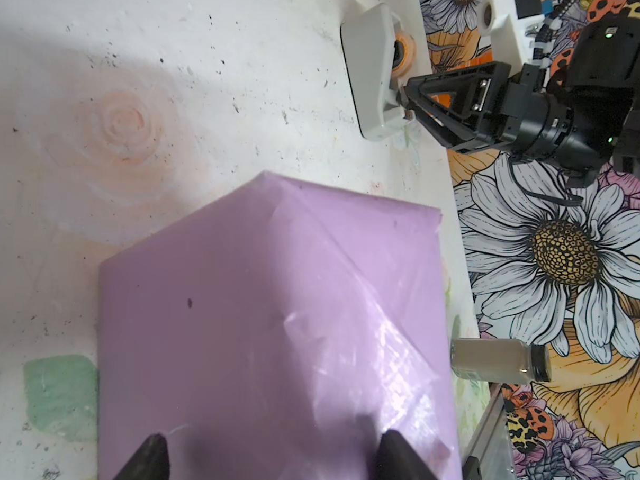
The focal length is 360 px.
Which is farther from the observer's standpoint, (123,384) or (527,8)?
(527,8)

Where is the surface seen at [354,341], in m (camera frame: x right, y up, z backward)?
(0.008, -0.024, -0.091)

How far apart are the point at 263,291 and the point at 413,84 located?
34.9 centimetres

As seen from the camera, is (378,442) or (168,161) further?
(168,161)

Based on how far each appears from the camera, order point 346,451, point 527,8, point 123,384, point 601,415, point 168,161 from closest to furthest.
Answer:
point 346,451, point 123,384, point 168,161, point 527,8, point 601,415

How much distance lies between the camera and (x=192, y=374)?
10.0 centimetres

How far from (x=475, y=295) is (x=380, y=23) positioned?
20.01 inches

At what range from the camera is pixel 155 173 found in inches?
7.53

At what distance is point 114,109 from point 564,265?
690mm

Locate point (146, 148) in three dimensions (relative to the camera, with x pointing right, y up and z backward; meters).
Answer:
(-0.098, 0.047, -0.190)

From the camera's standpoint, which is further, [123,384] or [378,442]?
[123,384]

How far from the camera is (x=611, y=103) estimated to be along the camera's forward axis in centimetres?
39.0

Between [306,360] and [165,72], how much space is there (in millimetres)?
197

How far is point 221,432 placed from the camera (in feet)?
0.290

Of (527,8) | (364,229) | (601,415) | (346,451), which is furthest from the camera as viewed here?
(601,415)

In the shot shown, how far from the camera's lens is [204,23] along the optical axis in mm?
238

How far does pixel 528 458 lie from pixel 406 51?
696mm

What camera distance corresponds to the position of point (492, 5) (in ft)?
1.243

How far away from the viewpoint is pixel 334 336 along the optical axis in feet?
0.284

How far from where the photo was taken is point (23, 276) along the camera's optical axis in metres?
0.134

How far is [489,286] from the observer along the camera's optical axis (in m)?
0.701

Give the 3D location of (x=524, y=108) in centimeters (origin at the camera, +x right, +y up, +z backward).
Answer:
(18.2, 11.2, -35.7)

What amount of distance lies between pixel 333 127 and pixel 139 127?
0.671ft
